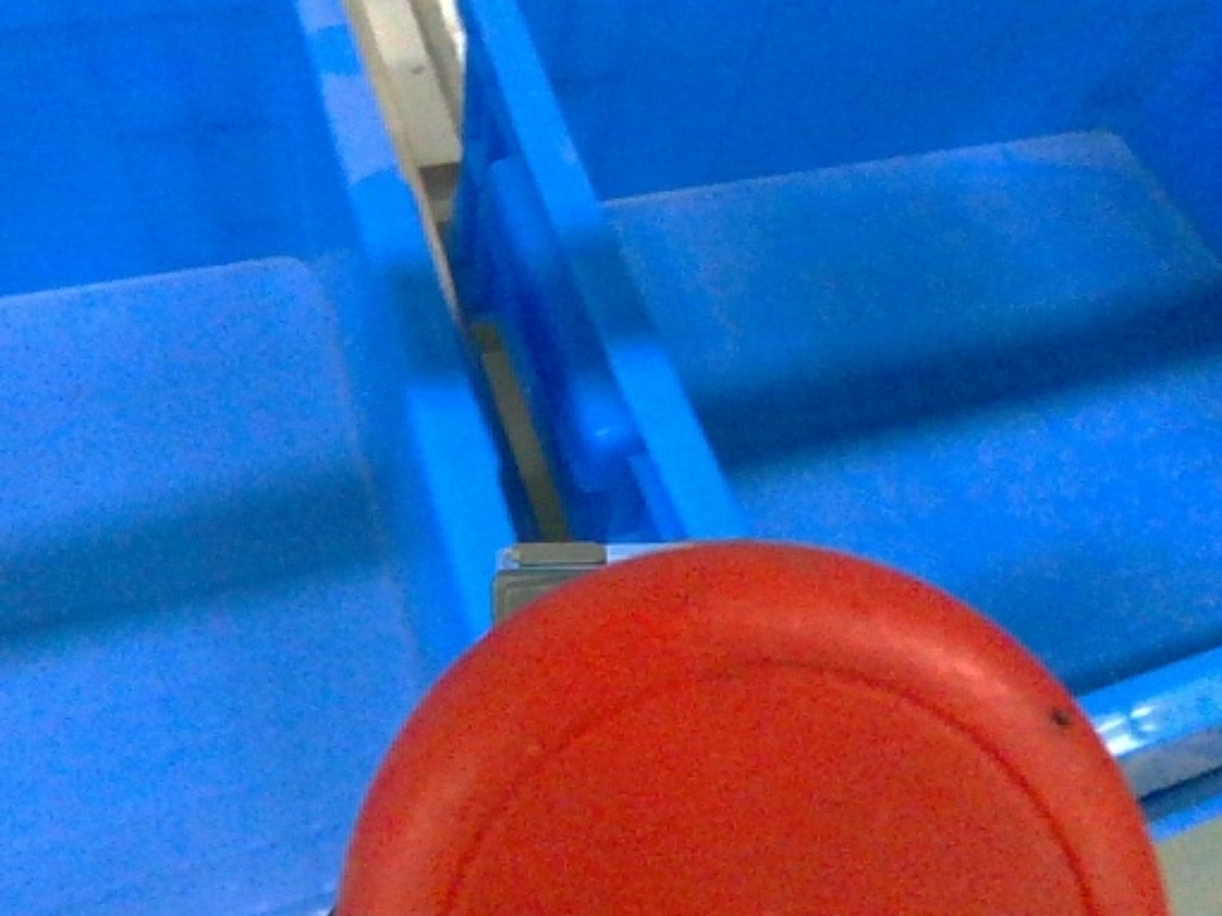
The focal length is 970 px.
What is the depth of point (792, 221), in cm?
49.2
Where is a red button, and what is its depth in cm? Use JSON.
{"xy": [744, 790], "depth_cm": 6.7}
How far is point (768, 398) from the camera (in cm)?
44.5
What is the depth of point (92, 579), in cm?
35.8
